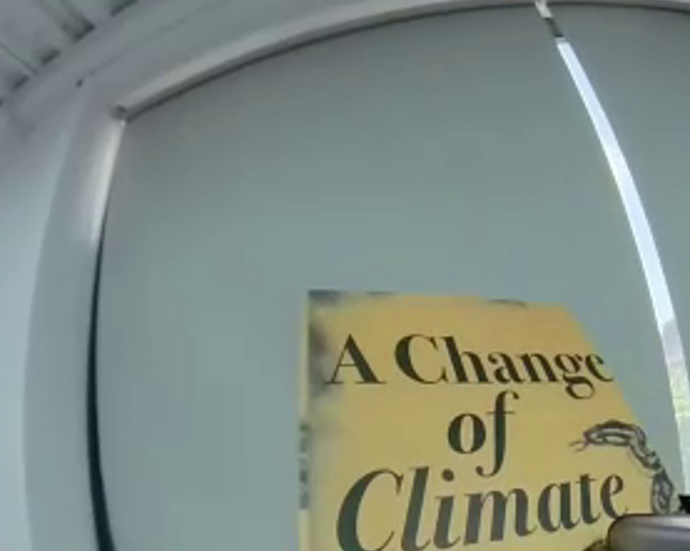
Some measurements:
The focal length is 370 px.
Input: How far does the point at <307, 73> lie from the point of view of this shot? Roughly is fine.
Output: 1.35 m.
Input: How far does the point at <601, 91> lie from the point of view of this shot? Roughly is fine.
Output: 0.99 m.
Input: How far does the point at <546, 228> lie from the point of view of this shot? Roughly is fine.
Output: 0.88 m.
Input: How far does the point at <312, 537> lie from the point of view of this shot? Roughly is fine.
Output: 0.09 m.
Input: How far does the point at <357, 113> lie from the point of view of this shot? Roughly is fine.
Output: 1.21 m.
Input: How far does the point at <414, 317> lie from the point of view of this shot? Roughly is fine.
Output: 0.15 m.
